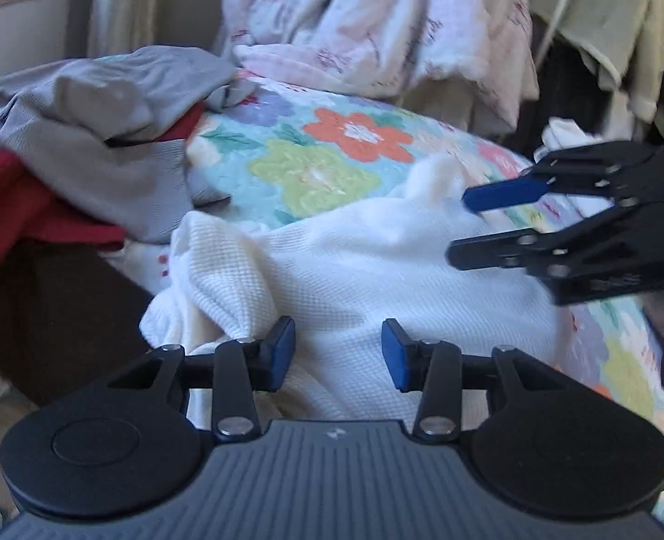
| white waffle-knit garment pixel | (353, 256) |
